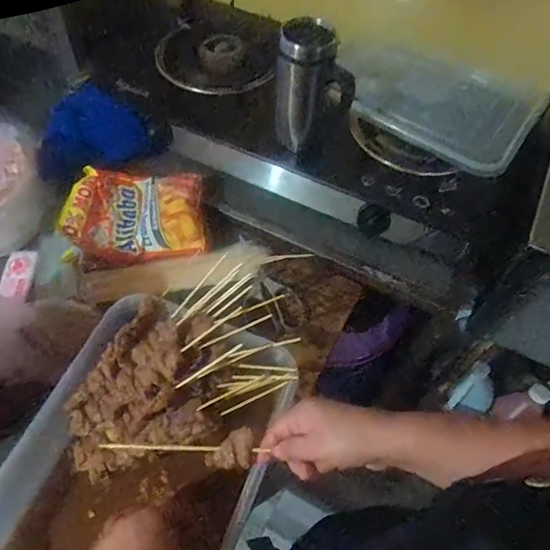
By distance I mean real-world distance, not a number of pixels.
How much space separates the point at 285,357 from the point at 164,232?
28.9 cm

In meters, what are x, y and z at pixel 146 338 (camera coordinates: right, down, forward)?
(-0.155, 0.076, 0.580)

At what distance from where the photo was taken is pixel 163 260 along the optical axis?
740mm

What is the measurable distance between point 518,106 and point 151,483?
768 mm

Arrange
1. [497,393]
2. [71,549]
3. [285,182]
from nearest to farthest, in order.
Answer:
[71,549]
[285,182]
[497,393]

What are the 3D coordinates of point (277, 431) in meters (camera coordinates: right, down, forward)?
(0.002, 0.148, 0.458)

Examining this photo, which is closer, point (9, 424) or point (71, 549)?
point (71, 549)

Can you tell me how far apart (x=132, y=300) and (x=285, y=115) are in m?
0.372

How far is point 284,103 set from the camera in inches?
28.75

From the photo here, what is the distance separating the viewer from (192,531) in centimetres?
54.1

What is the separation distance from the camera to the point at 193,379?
1.857ft

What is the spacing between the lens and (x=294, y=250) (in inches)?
31.11

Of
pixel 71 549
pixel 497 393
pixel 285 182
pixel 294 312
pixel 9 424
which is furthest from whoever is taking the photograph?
pixel 497 393

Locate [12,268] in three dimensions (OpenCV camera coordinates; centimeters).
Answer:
(-39.7, -0.9, 72.6)

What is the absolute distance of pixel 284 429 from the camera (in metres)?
0.453

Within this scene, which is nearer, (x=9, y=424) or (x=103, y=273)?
(x=9, y=424)

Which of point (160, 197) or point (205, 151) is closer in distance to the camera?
point (160, 197)

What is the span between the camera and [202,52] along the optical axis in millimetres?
960

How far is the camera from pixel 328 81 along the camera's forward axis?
26.97 inches

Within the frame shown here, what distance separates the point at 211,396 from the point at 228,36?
727mm

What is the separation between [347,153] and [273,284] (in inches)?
9.31

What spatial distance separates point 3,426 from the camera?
60.4 centimetres

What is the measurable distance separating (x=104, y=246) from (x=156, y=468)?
345mm
